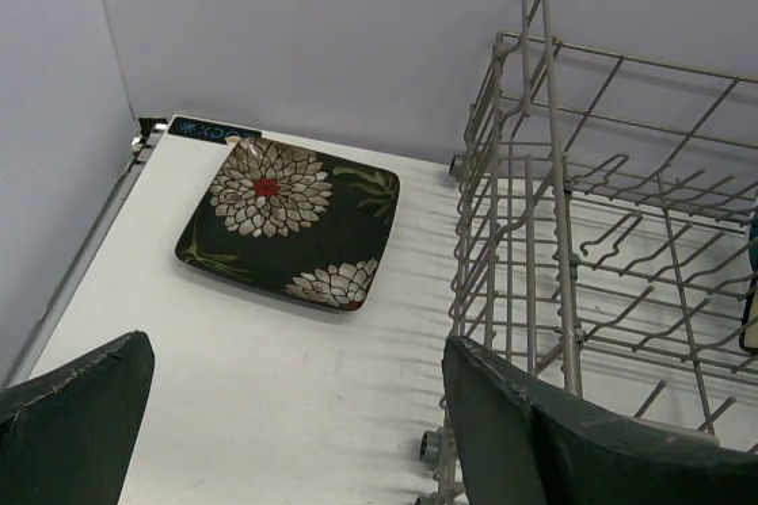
Could you check if the black floral square plate @ (292, 221) is to the left or right of the dish rack @ (605, 275) in this image?
A: right
B: left
B
Is the black floral square plate @ (292, 221) narrow enough for fingers limited to a 300 mm opening?
A: Yes
B: No
A
